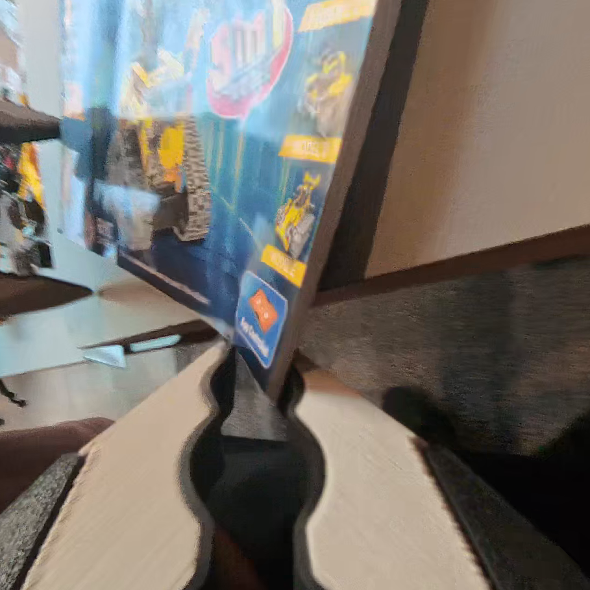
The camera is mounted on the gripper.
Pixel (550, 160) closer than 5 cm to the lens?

no

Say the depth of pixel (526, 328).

approximately 87.9 cm

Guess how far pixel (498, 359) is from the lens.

approximately 91.4 cm

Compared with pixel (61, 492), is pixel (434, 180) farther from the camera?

yes

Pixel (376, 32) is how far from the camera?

approximately 10.6 cm

